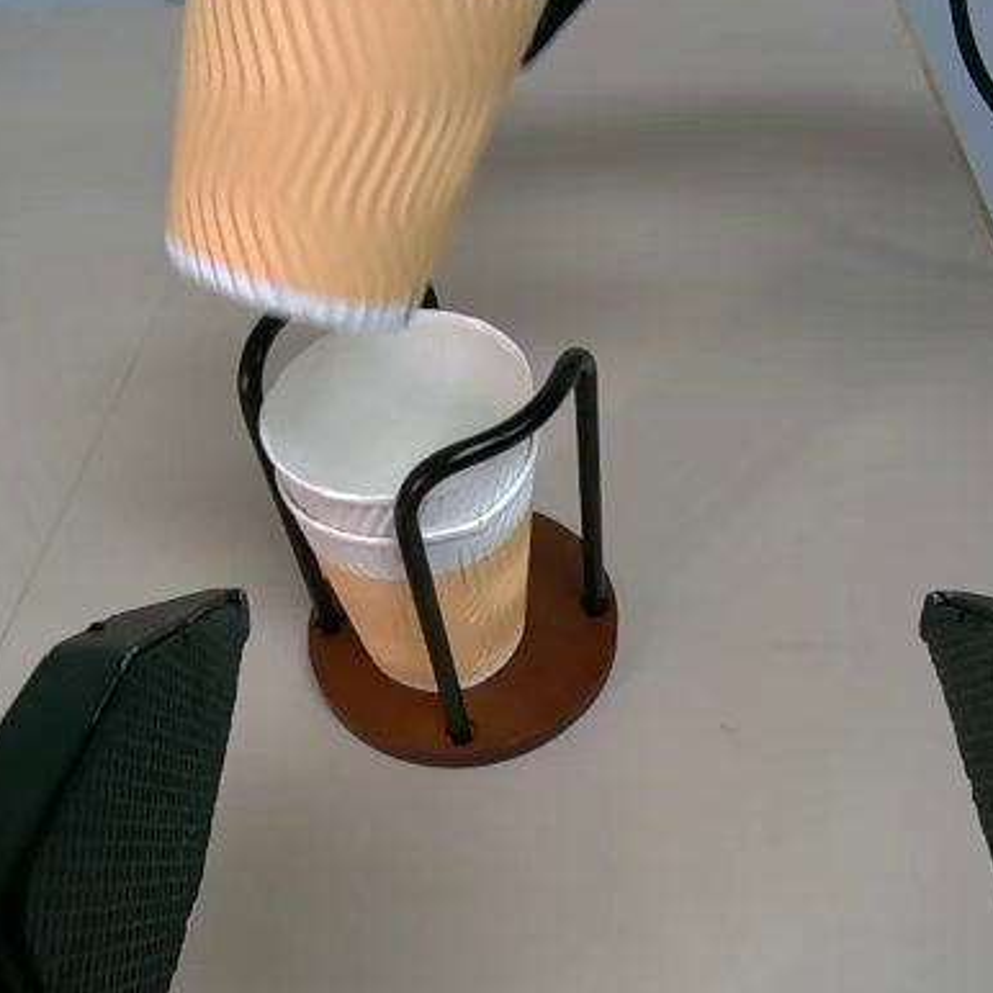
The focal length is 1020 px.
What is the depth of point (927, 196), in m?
0.466
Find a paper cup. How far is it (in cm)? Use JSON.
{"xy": [351, 52], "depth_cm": 18.0}
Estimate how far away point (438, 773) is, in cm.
31.2
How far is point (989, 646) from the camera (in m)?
0.092
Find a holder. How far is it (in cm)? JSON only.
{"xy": [551, 683], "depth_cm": 31.7}
